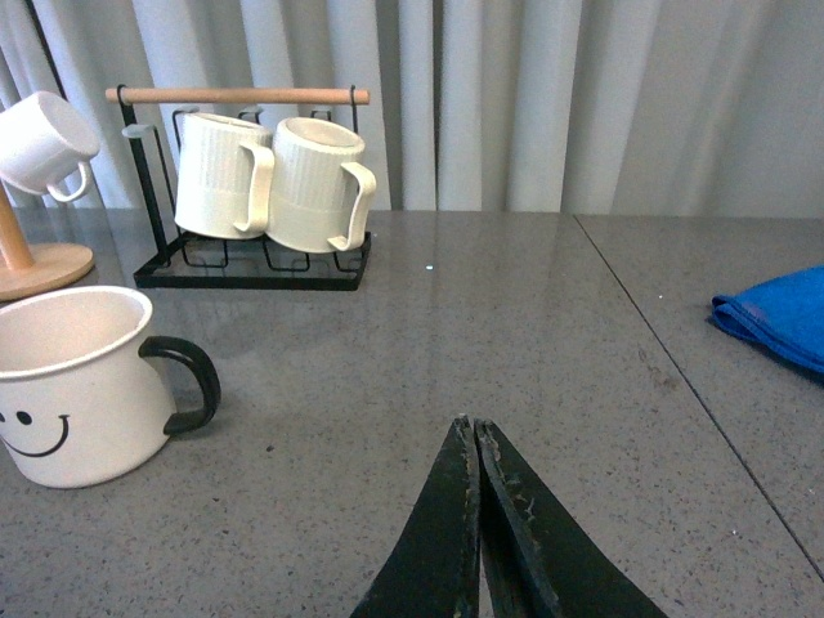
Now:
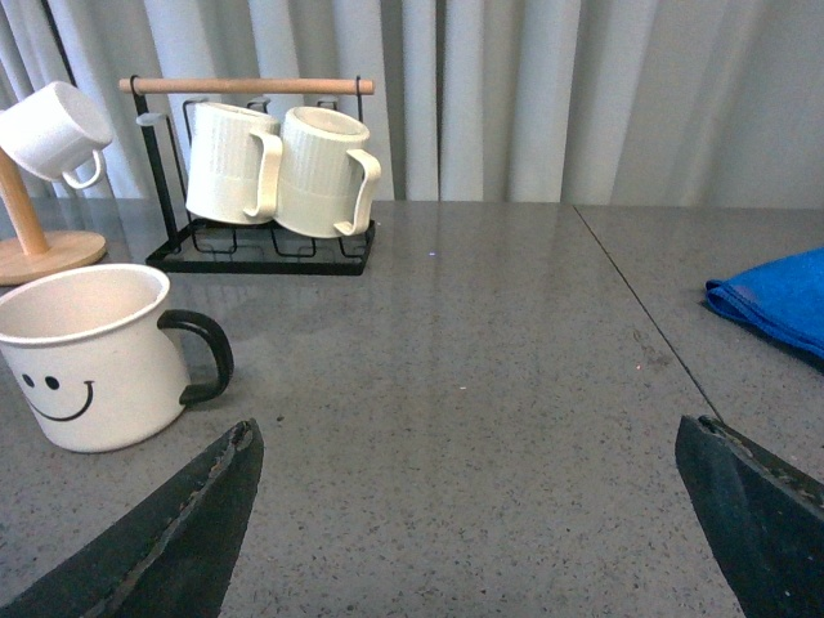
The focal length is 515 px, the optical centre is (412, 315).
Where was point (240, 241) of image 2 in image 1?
[231, 254]
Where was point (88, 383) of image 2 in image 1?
[63, 417]
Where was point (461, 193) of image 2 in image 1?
[459, 203]
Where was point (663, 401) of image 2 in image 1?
[672, 427]
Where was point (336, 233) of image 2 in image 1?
[330, 248]
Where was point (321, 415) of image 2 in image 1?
[313, 444]
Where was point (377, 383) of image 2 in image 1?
[373, 408]
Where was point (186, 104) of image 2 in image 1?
[175, 114]
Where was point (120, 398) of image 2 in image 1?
[98, 432]
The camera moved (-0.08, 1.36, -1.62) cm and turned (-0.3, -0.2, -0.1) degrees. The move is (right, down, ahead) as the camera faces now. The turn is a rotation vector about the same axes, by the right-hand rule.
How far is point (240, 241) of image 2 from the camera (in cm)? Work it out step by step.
In image 1: (231, 254)
Lens distortion: small
Corrected for the turn = (231, 254) rotated by (0.3, 0.2, 0.1) degrees = (233, 251)
Shift in y = 251 − 241 = 10 px
Pixels from centre = 251 − 315 = -64 px
Depth = (focal length × move down − pixels from centre × move ahead) ÷ shift = (515 × 1.36 − (-64) × (-1.62)) ÷ 10 = (700.4 − 103.68) ÷ 10 = 596.72 ÷ 10 = 59.7 cm
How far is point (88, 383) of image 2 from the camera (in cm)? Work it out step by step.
In image 1: (63, 417)
Lens distortion: small
Corrected for the turn = (63, 417) rotated by (0.3, 0.2, 0.1) degrees = (66, 413)
Shift in y = 413 − 383 = 30 px
Pixels from centre = 413 − 315 = 98 px
Depth = (focal length × move down − pixels from centre × move ahead) ÷ shift = (515 × 1.36 − 98 × (-1.62)) ÷ 30 = (700.4 − (-158.76)) ÷ 30 = 859.16 ÷ 30 = 28.6 cm
